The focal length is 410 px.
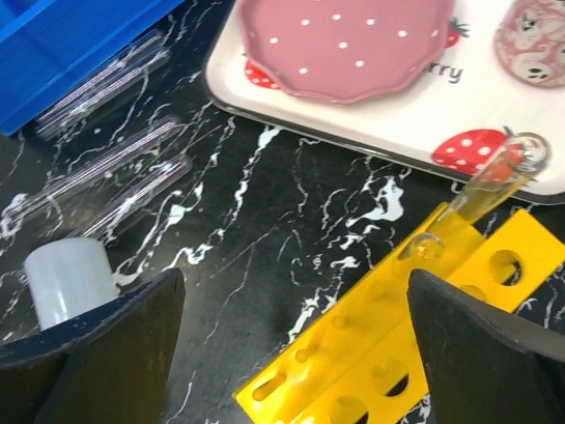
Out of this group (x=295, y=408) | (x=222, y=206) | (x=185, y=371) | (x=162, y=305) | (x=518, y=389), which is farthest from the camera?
(x=222, y=206)

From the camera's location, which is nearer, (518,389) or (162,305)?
(518,389)

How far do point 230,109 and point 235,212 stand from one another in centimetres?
9.4

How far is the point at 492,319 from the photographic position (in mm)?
91

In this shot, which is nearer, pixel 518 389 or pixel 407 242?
pixel 518 389

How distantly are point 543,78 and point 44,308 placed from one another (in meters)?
0.445

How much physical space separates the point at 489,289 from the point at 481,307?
0.153 m

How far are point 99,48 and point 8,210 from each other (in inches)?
7.03

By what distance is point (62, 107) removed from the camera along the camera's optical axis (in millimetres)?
412

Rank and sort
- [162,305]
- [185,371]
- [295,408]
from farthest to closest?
[185,371]
[295,408]
[162,305]

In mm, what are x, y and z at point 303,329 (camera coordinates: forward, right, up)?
(329, 17, -96)

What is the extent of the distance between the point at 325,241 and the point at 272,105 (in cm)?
13.5

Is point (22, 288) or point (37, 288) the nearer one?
point (37, 288)

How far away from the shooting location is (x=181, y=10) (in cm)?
43.0

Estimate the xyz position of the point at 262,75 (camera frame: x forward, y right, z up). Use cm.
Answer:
(39.0, -1.8, 13.0)

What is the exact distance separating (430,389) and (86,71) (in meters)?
0.427

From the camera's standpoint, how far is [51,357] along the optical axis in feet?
0.239

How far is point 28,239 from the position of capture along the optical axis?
382 millimetres

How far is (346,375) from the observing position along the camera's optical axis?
0.757ft

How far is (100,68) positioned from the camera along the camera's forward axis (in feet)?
1.375

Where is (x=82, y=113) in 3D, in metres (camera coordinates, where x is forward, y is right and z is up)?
(0.409, -0.197, 0.097)

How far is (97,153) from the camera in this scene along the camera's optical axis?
1.303ft

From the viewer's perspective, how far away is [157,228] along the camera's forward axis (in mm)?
369
